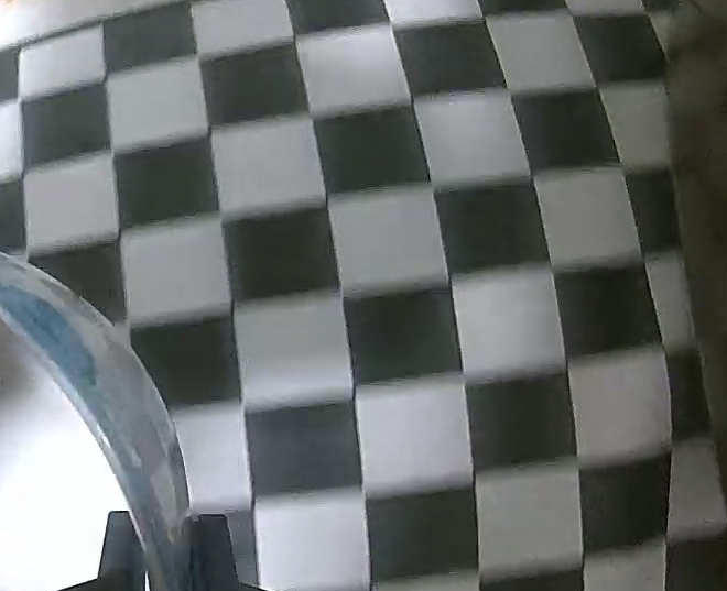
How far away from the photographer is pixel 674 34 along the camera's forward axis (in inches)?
11.39

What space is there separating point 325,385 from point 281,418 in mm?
21

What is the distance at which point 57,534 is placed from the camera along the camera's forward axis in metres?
0.13

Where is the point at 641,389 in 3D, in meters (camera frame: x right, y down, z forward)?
(0.118, 0.035, 0.266)

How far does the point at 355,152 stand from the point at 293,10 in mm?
74

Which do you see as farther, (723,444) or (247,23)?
(247,23)

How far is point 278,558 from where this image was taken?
0.824 ft

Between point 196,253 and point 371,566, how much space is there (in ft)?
0.47

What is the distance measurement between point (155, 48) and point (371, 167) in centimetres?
11.2

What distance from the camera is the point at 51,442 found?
0.420 feet

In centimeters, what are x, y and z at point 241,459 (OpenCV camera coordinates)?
(-4.6, 6.4, 25.7)

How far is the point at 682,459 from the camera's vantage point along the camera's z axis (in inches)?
10.31

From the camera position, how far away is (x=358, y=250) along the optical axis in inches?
10.72

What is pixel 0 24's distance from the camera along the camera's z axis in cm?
28.7

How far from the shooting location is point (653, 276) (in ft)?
0.90

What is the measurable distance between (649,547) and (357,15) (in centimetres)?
25.7

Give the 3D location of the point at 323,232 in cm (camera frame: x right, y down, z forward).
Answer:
(-1.6, -2.5, 27.3)

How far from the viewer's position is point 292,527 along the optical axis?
0.25m

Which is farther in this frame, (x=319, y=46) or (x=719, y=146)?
(x=319, y=46)

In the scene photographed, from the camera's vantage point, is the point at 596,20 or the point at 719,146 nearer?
the point at 719,146

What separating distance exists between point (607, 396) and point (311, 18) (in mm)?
203
